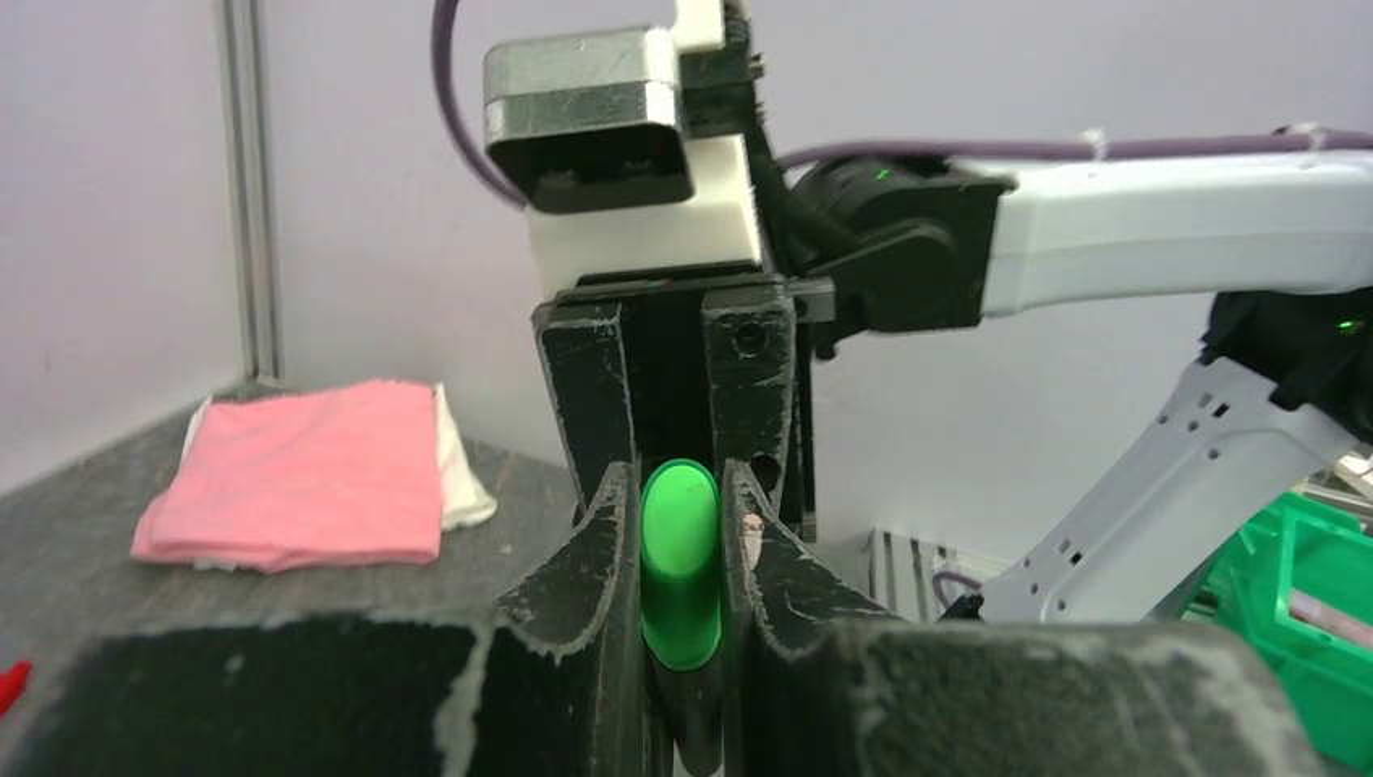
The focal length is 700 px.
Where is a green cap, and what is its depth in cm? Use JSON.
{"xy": [679, 578], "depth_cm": 11.9}
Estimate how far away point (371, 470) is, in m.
0.567
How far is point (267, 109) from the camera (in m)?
0.709
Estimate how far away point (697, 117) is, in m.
0.162
